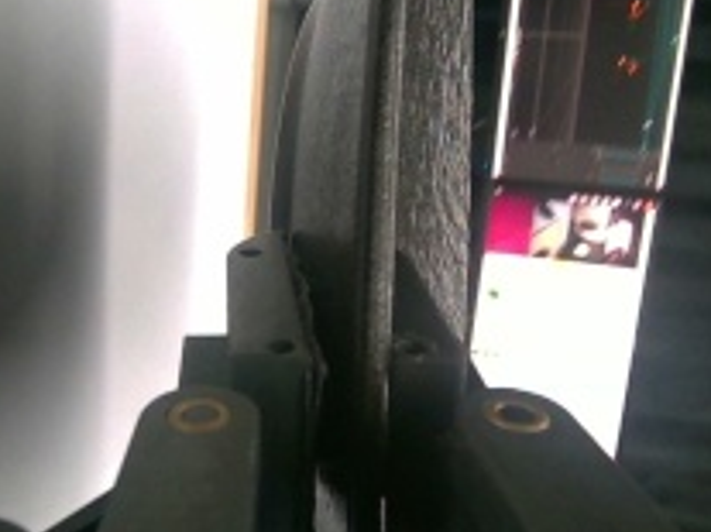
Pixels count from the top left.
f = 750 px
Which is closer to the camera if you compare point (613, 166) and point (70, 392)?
Point (70, 392)

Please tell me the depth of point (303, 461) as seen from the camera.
8 cm

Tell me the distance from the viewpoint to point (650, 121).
159 cm

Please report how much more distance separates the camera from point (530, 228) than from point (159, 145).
136 cm

